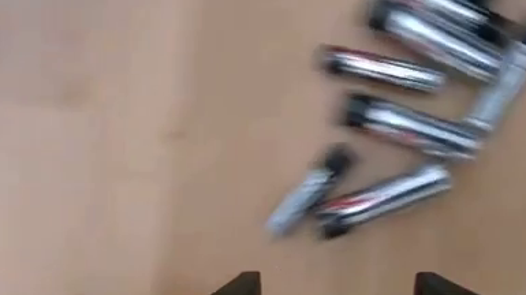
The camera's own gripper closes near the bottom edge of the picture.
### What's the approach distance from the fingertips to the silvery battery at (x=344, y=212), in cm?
About 5.8 centimeters.

